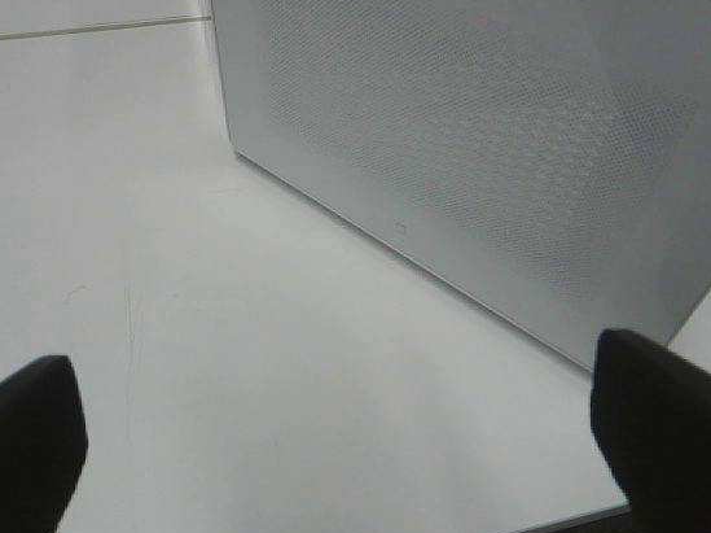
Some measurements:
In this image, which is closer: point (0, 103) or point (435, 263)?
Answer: Closer: point (435, 263)
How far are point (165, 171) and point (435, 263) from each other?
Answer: They're about 24.2 centimetres apart.
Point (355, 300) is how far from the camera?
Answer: Around 45.1 centimetres.
